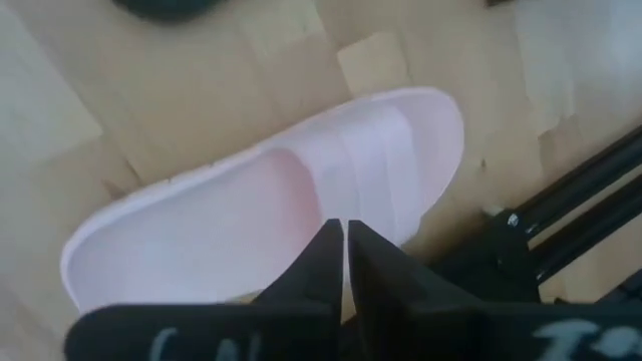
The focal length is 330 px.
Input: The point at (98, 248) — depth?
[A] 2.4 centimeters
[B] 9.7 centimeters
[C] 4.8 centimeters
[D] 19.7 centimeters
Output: [D] 19.7 centimeters
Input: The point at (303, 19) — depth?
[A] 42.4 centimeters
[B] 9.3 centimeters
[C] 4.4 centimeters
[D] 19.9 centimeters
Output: [D] 19.9 centimeters
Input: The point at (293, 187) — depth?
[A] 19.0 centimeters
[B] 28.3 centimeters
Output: [A] 19.0 centimeters
